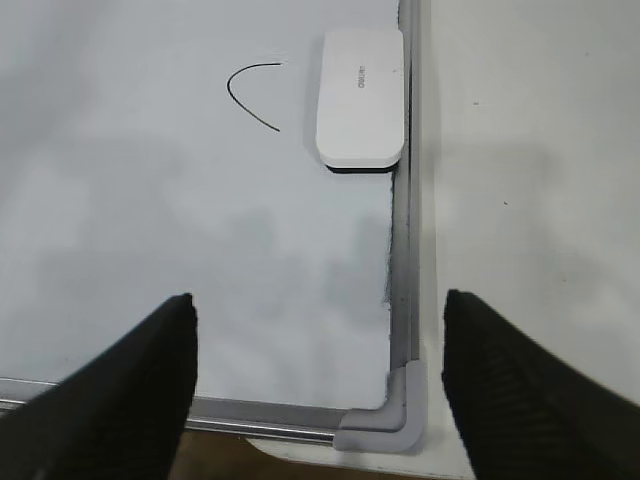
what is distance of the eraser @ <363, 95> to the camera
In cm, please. around 34.7cm
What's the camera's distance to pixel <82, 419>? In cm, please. around 7.0cm
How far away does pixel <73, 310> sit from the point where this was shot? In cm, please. around 31.5cm
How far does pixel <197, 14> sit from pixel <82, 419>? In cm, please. around 44.5cm
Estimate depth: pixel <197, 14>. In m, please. around 0.450m
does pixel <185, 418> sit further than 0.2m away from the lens no
